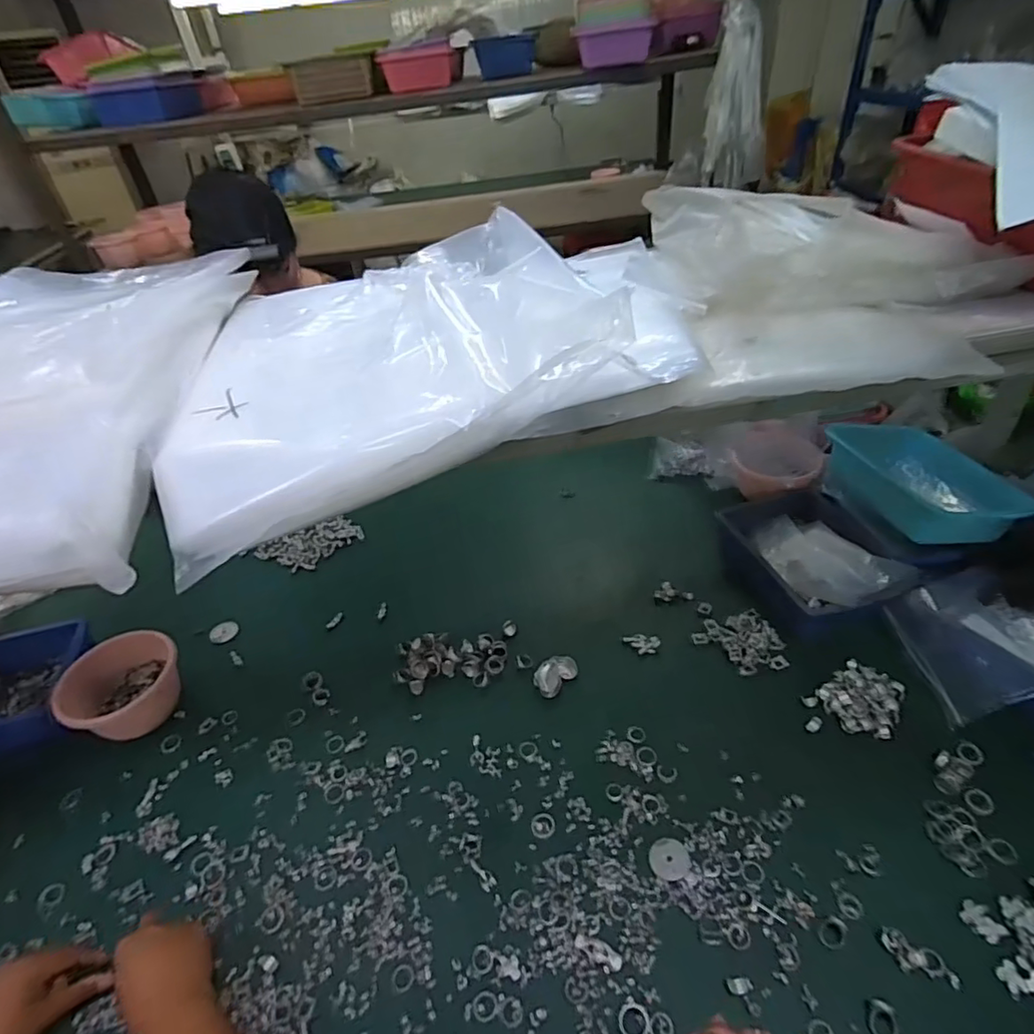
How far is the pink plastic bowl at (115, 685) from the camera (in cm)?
82.8
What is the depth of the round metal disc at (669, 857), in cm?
64.0
